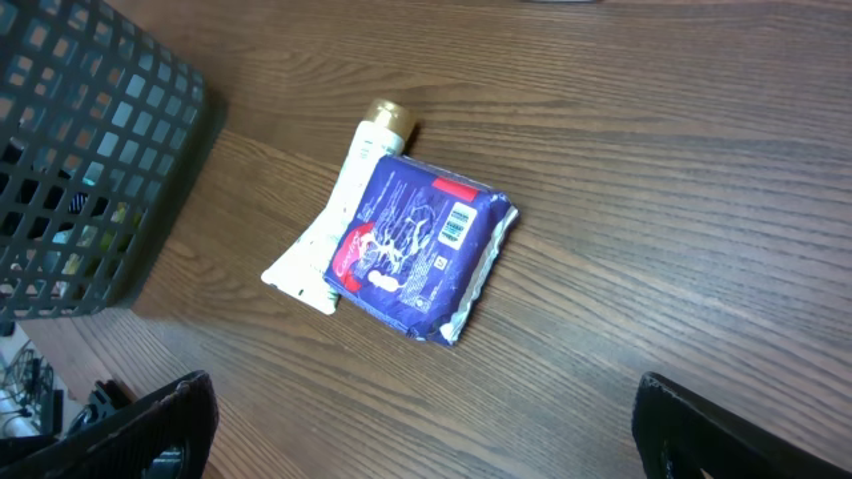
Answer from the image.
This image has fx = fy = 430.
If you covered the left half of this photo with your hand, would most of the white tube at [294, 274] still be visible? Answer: no
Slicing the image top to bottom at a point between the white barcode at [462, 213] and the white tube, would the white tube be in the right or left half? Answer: left
